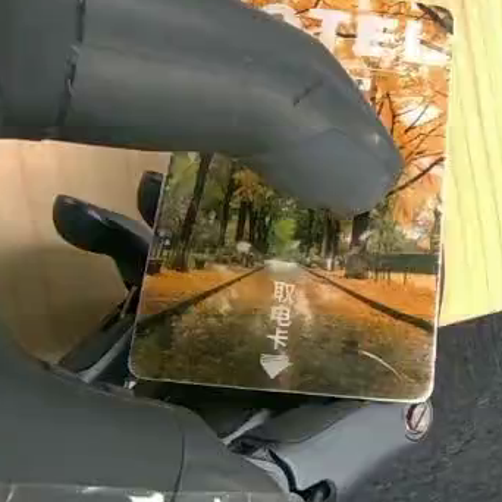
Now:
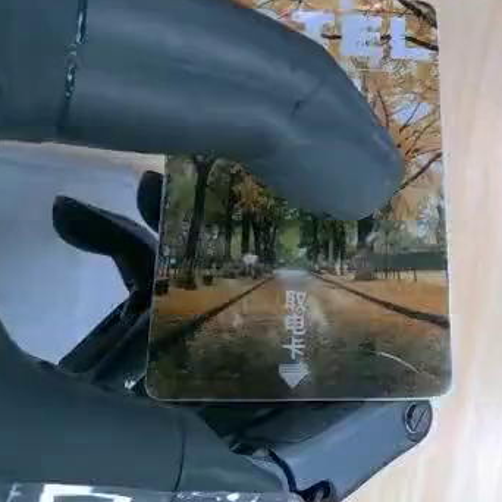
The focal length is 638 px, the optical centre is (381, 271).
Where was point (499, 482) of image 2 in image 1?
out of view
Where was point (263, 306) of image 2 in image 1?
moved
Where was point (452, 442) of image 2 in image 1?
out of view
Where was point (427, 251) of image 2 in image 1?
moved
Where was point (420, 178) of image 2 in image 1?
moved
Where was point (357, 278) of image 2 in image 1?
moved
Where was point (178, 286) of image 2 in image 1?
moved
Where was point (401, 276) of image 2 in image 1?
moved
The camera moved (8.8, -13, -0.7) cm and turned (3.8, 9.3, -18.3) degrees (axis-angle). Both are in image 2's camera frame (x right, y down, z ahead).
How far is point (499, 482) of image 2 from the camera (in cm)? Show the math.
Same point in image 1: out of view, so can't triangulate
Depth ≈ 38.3 cm
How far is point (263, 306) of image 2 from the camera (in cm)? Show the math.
Same point in image 1: it moved, so can't triangulate
Depth ≈ 11.4 cm
